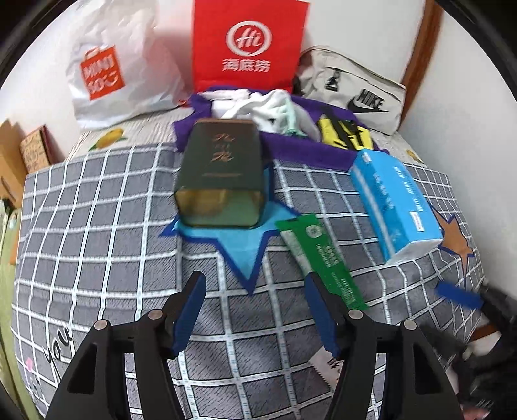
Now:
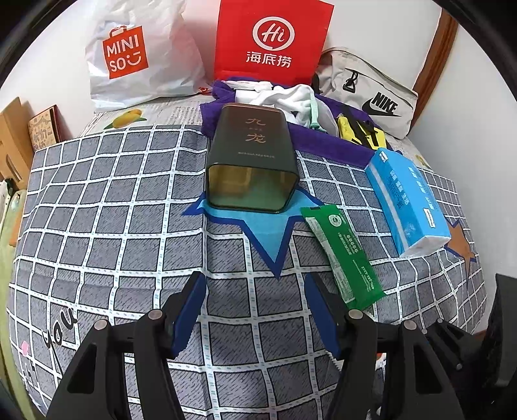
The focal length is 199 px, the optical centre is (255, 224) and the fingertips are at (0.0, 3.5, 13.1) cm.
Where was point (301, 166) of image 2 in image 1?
[278, 176]
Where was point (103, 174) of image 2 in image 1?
[88, 199]
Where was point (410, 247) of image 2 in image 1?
[396, 253]
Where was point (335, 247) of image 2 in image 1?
[312, 260]
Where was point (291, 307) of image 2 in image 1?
[264, 324]
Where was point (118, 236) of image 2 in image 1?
[103, 259]
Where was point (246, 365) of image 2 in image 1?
[220, 380]
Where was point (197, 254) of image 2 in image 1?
[172, 275]
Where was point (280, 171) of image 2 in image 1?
[246, 190]
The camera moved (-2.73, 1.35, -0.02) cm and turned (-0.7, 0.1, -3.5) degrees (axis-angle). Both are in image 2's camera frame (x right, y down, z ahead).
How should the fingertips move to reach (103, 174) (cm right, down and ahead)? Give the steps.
Match in image 1: (88, 199)
Lens distortion: too large to triangulate
Depth ≈ 19.5 cm
Right of the camera ≈ -19.5 cm
Down from the camera ≈ -6.4 cm
From the fingertips = (right, down, depth) − fingertips = (-19.5, -6.4, 19.5) − (0.0, 3.5, 13.1) = (-19.5, -9.9, 6.4) cm
Would the fingertips close on that exact spot? no
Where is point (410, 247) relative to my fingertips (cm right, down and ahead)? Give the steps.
Match in image 1: (396, 253)
Lens distortion: too large to triangulate
Depth ≈ 18.6 cm
Right of the camera ≈ 18.8 cm
Down from the camera ≈ 2.8 cm
From the fingertips = (right, down, depth) − fingertips = (18.8, 2.8, 18.6) − (0.0, 3.5, 13.1) = (18.8, -0.7, 5.5) cm
Would the fingertips close on that exact spot? no
